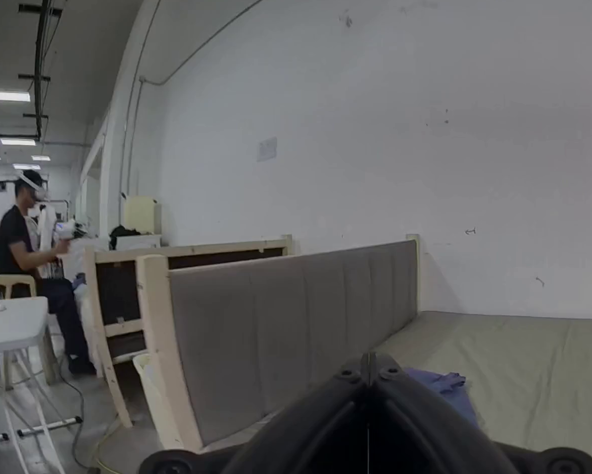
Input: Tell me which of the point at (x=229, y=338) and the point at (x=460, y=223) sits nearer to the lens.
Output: the point at (x=229, y=338)
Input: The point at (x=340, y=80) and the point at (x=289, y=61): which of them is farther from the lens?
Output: the point at (x=289, y=61)
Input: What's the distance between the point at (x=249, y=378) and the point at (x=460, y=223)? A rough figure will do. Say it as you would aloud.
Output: one hundred eleven centimetres
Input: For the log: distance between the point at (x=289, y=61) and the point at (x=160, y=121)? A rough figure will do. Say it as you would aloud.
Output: two hundred seventy-one centimetres
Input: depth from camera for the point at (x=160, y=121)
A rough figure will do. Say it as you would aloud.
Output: three hundred seventy-nine centimetres
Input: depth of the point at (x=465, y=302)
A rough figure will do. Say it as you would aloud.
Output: one hundred fifteen centimetres
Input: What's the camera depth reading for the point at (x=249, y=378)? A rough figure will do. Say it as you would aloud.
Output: fifty-seven centimetres
